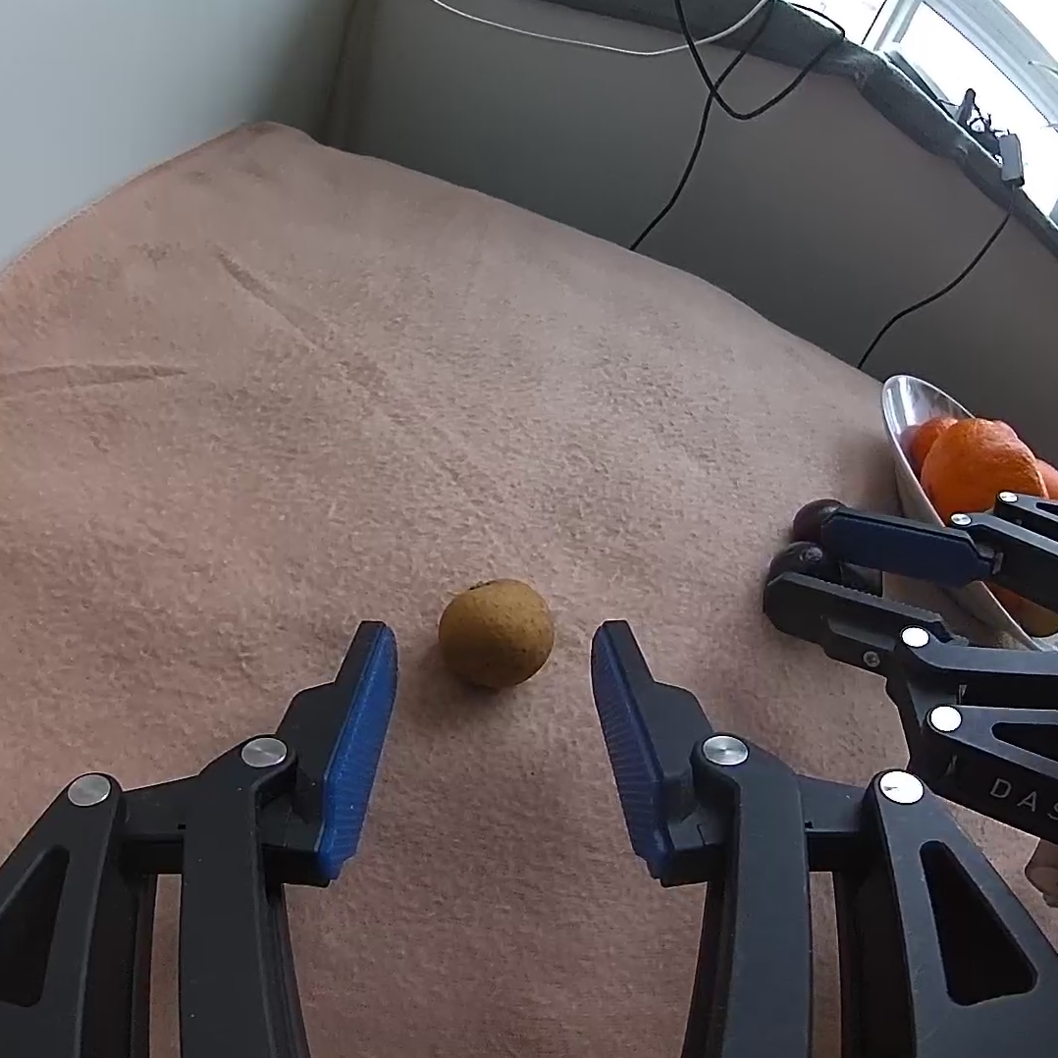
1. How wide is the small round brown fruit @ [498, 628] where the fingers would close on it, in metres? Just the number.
0.025
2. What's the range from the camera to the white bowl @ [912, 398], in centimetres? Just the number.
27.7
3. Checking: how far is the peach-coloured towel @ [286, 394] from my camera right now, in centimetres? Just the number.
17.1
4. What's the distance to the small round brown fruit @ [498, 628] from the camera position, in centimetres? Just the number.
12.2
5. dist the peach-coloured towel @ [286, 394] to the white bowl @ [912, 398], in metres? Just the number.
0.314
